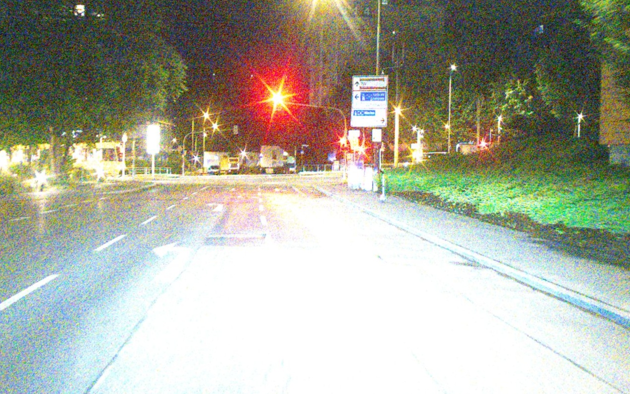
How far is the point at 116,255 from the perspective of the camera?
12907 millimetres

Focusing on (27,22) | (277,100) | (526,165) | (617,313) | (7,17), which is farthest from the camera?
(277,100)

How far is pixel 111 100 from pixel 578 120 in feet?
124

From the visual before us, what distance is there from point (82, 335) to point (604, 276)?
286 inches

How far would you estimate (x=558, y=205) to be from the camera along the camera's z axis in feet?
59.8

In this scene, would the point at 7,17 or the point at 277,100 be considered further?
the point at 277,100

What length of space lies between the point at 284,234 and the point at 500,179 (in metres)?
11.4

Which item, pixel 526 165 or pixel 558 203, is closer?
pixel 558 203

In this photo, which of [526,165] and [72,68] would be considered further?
[72,68]

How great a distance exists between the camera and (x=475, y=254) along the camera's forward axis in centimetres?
1445

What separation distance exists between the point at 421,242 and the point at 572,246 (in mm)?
2999

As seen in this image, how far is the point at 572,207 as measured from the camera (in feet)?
56.6

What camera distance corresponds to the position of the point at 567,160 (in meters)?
23.9

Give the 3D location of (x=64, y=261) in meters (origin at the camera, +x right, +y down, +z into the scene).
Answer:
(-3.71, 0.90, 12.03)

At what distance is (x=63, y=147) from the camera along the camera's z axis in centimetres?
4520

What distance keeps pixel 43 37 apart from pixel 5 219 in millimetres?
17020

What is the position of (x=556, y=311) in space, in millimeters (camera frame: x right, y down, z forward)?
(2690, 1211, 8925)

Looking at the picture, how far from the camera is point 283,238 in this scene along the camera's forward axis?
16.3 meters

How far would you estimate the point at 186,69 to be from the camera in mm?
41931

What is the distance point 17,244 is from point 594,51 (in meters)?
10.2

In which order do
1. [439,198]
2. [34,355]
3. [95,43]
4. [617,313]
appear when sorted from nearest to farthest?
[34,355]
[617,313]
[439,198]
[95,43]

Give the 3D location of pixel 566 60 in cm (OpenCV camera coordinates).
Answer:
(1877, -968, 5919)

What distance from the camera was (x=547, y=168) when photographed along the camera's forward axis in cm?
2471
